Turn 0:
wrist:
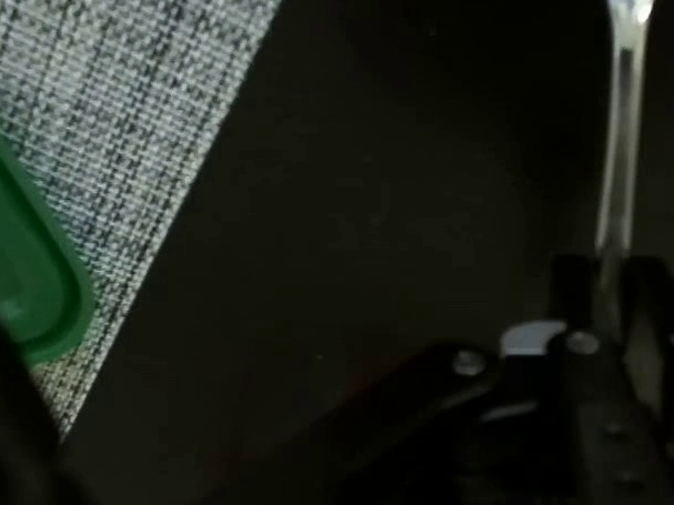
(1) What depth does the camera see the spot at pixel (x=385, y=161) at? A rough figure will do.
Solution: 19 cm.
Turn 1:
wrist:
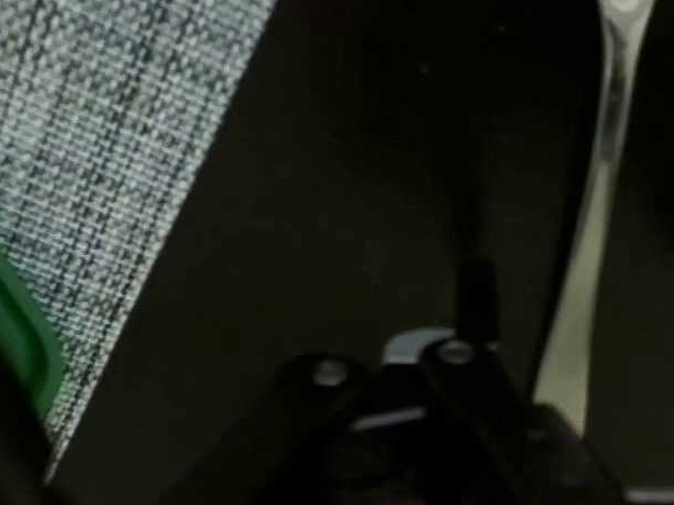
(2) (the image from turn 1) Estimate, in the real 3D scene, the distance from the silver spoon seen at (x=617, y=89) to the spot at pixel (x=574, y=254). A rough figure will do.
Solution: 4 cm.
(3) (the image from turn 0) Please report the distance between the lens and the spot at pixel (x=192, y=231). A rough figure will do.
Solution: 20 cm.
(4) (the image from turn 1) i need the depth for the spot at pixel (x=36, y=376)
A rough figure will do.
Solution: 20 cm.
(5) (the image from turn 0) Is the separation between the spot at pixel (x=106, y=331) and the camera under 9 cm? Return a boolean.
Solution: False
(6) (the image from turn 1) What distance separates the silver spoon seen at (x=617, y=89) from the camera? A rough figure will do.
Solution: 15 cm.
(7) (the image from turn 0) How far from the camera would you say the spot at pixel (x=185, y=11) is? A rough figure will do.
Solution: 17 cm.
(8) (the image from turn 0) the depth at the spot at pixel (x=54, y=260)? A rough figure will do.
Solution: 20 cm.
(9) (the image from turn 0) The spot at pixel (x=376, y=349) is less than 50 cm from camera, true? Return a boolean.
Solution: True
